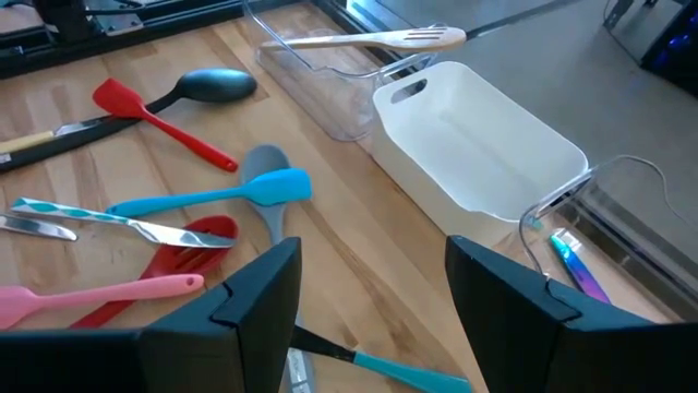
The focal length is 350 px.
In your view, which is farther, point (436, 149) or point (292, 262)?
point (436, 149)

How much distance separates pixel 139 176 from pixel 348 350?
0.940 feet

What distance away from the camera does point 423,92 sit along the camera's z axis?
42.8 cm

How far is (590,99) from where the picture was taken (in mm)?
1940

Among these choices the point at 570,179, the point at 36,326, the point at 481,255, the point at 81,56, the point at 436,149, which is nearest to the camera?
the point at 481,255

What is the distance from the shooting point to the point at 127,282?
1.040 ft

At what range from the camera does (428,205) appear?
1.219 ft

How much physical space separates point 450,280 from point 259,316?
0.06m

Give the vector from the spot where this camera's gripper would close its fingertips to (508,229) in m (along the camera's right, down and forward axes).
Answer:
(0.131, 0.013, 0.201)

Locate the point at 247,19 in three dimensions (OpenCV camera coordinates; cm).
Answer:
(-16.5, -28.8, 58.5)

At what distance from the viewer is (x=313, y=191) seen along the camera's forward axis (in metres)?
0.39

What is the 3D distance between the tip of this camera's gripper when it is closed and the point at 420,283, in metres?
0.25

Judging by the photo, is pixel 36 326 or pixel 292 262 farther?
pixel 36 326

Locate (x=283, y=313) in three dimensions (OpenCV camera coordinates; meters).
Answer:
(-0.015, 0.028, 0.084)

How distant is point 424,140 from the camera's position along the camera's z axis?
1.458 feet

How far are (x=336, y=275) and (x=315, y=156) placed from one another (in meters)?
0.15

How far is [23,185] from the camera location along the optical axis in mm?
367

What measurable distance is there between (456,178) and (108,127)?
41.3 centimetres

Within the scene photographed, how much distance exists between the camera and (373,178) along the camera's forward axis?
16.13 inches

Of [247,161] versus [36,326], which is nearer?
[36,326]

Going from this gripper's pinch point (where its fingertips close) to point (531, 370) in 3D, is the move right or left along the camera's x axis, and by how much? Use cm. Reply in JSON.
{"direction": "right", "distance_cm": 2.4}

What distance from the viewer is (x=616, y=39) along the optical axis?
2.33m

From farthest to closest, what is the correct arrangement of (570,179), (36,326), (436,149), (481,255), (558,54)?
1. (558,54)
2. (436,149)
3. (570,179)
4. (36,326)
5. (481,255)

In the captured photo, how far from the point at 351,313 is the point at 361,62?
1.225 ft

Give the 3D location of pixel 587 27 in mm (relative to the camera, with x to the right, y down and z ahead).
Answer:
(1633, -1124, 2390)

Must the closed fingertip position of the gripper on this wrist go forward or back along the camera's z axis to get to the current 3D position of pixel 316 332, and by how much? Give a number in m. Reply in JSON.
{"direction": "forward", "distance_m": 0.197}

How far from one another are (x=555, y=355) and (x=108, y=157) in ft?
1.50
